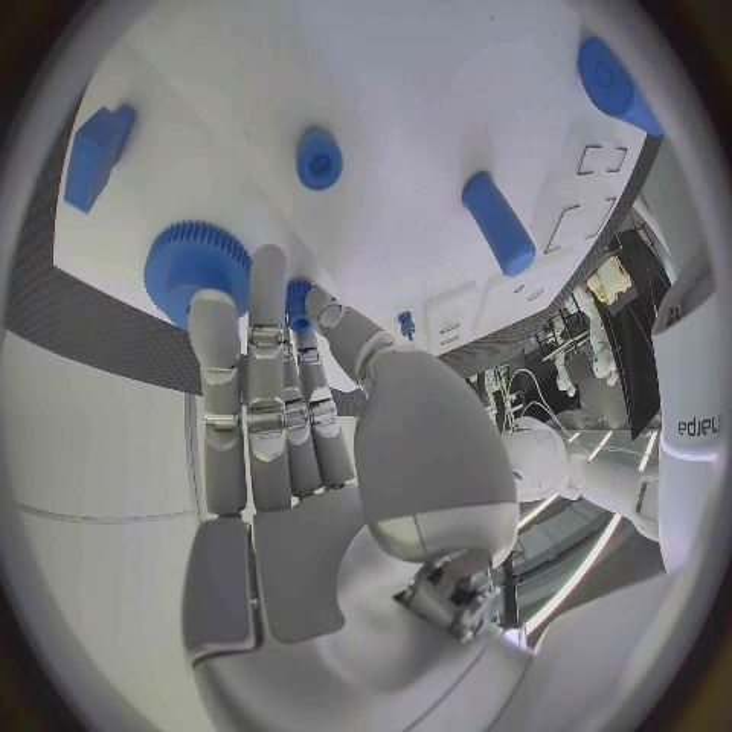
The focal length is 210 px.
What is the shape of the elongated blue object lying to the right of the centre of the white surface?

The elongated blue object is roughly cylindrical.

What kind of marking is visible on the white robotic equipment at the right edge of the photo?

The white equipment bears dark lettering.

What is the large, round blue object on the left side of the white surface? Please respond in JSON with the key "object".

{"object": "gear"}

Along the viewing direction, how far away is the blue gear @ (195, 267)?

73mm

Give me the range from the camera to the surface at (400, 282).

147mm

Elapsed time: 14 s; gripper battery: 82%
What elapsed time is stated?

The stated elapsed time is 14 s.

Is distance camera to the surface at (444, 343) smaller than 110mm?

no

